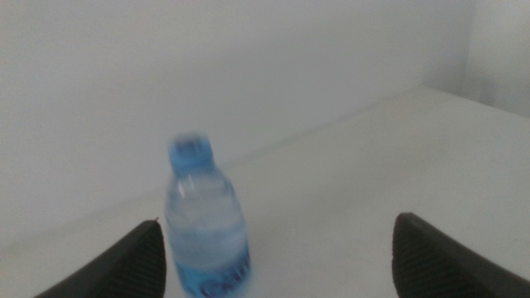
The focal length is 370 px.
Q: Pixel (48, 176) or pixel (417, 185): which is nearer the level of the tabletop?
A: pixel (417, 185)
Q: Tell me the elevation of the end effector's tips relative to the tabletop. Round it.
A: 0.22 meters
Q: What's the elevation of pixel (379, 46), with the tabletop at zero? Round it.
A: 0.10 meters
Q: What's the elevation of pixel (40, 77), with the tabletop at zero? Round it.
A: 0.19 meters
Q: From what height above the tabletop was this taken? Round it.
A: 0.30 meters
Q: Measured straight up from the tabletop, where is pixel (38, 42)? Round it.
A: 0.23 meters
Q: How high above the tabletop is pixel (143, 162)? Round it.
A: 0.06 meters
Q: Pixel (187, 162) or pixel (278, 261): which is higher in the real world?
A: pixel (187, 162)
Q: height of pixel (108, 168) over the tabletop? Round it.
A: 0.07 meters
